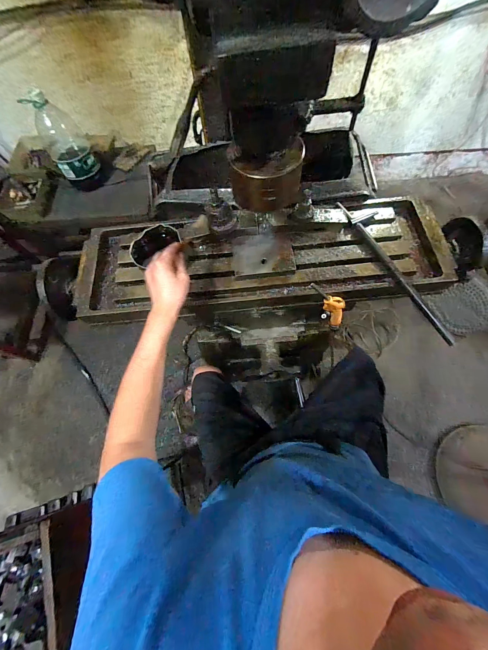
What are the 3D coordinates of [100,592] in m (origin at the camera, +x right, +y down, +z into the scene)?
(-0.108, 0.202, 0.200)

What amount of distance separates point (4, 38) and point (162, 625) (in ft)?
6.661

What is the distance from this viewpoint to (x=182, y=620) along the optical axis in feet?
0.581

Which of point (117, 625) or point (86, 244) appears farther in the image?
point (86, 244)

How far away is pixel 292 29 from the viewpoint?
253 millimetres

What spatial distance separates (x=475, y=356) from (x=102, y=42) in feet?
7.399

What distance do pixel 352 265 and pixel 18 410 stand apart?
172.7 cm

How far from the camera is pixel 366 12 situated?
229mm

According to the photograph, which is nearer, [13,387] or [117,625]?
[117,625]

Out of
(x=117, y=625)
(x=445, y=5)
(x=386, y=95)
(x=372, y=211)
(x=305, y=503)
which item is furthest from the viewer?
(x=386, y=95)

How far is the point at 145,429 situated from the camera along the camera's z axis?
37.4 centimetres

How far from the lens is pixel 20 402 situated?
1.397 m

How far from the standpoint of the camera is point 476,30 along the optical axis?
1.148 metres

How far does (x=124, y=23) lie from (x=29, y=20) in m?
0.396

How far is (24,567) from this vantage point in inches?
18.57

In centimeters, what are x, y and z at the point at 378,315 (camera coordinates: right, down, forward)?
(72.7, -5.1, 143.0)

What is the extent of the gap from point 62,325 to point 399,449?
185.4 centimetres

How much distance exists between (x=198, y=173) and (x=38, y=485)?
5.091 ft

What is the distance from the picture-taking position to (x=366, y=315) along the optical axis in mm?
1345

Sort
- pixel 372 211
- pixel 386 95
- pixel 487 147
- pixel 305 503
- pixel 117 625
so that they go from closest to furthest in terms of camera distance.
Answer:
1. pixel 117 625
2. pixel 305 503
3. pixel 372 211
4. pixel 386 95
5. pixel 487 147

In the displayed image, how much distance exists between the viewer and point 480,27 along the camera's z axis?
114.2cm

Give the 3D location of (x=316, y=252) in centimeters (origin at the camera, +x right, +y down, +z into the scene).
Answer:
(16.1, -16.1, 58.8)

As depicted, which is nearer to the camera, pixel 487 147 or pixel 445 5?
pixel 445 5
